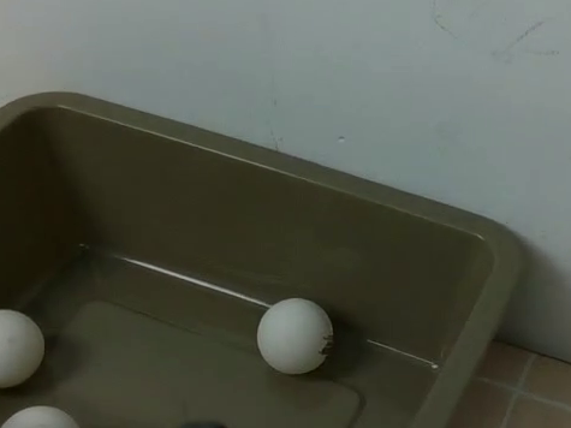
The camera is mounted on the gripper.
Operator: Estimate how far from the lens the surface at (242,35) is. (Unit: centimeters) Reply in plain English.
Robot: 55.2 centimeters from the camera.
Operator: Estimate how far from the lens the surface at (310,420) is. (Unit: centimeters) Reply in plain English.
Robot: 57.3 centimeters from the camera.
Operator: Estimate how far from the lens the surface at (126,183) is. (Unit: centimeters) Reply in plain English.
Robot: 63.6 centimeters from the camera.
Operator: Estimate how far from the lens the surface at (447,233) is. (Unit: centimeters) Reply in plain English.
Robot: 54.4 centimeters from the camera.
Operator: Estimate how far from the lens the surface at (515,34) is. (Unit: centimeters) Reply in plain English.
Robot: 47.4 centimeters from the camera.
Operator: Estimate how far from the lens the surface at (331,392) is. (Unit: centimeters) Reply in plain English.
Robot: 58.3 centimeters from the camera.
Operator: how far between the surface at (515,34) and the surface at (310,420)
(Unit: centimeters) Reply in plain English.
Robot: Just about 22.9 centimeters.
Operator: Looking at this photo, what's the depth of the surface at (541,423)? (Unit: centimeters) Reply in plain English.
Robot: The camera is 56.1 centimeters from the surface at (541,423).
